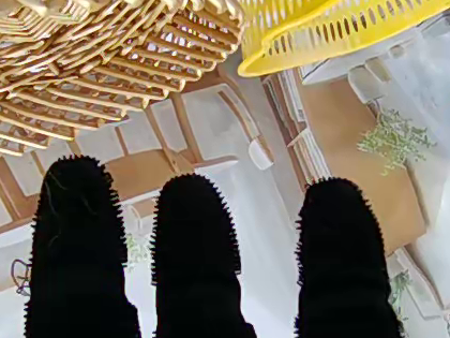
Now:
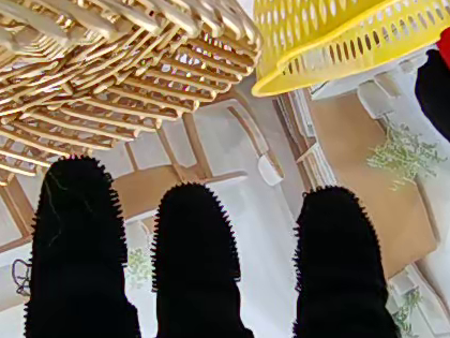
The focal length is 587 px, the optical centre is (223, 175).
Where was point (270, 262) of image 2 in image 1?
[262, 247]
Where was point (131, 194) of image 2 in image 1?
[123, 181]
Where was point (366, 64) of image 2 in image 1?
[353, 45]
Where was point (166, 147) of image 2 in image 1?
[156, 131]
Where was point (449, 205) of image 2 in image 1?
[438, 189]
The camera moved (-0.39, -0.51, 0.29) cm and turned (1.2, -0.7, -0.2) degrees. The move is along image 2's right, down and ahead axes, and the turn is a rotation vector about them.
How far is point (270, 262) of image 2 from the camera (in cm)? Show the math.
In image 1: (262, 247)
Lens distortion: small
With the camera's turn undone = (262, 247) rotated by (-1.2, 0.7, 0.2) degrees = (269, 260)
Disparity in y = 260 − 262 = -2 px, too small to triangulate
Depth ≈ 84.3 cm
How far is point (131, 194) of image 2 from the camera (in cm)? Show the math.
In image 1: (123, 181)
Lens distortion: small
With the camera's turn undone = (123, 181) rotated by (-1.2, 0.7, 0.2) degrees = (130, 193)
Disparity in x = 130 − 131 = -1 px, too small to triangulate
Depth ≈ 76.2 cm
